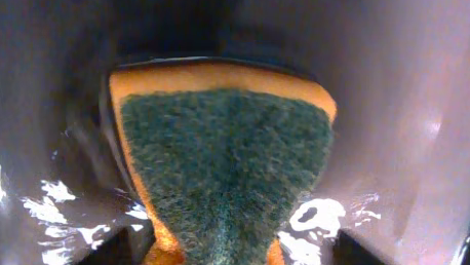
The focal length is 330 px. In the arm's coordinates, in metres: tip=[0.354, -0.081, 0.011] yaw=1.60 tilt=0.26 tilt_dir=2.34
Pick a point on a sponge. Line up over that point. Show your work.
Sponge: at (224, 124)
Spot straight below the gripper: (229, 244)
Offset right in the picture ≈ -0.002 m
Offset up in the picture ≈ 0.037 m
Picture right, in the arm's axes = (cos(yaw), sin(yaw)) = (cos(1.60), sin(1.60)) = (-0.029, 1.000)
Picture up, in the arm's axes = (-sin(yaw), cos(yaw)) = (-1.000, -0.029)
Move = offset right · picture right + offset up · picture up = -0.002 · (-0.029, 1.000) + 0.037 · (-1.000, -0.029) = (-0.037, -0.003) m
New position = tip + move = (0.354, -0.081) + (-0.037, -0.003) = (0.317, -0.084) m
Distance to move = √((-0.037)² + (-0.003)²) = 0.037 m
Lined up already (within 0.02 m)? 0.037 ≥ 0.02, so no
